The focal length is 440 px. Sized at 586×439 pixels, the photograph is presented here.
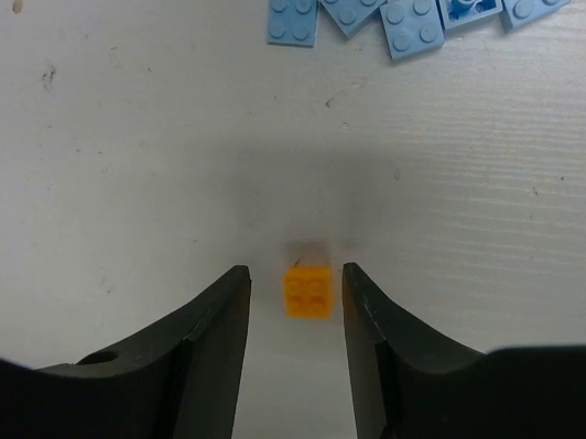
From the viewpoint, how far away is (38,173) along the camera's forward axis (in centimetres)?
18.2

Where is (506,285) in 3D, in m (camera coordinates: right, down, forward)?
(0.074, 0.023, 0.148)

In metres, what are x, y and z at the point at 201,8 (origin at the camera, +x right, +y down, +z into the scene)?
(-0.031, -0.072, 0.149)

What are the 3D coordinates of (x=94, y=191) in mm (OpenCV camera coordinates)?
(-80, -11, 178)

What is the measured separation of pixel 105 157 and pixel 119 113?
0.019 metres

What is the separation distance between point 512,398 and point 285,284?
130mm

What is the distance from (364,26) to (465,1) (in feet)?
0.101

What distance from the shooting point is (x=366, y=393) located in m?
0.083

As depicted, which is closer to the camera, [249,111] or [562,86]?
[562,86]

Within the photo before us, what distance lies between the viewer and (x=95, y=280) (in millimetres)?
189

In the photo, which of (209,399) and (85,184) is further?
(85,184)

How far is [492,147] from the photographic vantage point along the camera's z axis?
0.138 metres

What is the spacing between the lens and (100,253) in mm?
185

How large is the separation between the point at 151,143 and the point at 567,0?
14.3cm

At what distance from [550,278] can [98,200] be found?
0.172m

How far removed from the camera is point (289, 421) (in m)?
0.185

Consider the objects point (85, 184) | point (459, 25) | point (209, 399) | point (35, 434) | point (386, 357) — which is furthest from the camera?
point (85, 184)

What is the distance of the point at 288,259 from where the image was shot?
0.542 feet

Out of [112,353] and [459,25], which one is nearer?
[112,353]

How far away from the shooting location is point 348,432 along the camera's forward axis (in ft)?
0.587

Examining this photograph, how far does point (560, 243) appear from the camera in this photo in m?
0.140

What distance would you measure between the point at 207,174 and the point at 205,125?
18mm

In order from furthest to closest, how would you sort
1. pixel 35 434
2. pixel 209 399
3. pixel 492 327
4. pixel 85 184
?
pixel 85 184 > pixel 492 327 > pixel 209 399 > pixel 35 434
